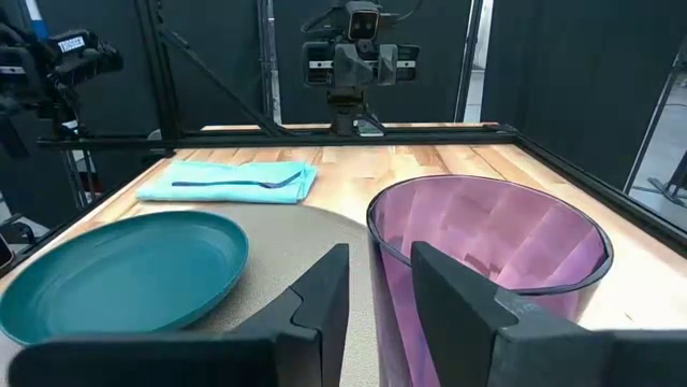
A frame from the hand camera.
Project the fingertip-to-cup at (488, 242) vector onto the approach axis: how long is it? 5.8 centimeters
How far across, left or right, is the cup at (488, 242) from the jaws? right by 6.1 centimeters
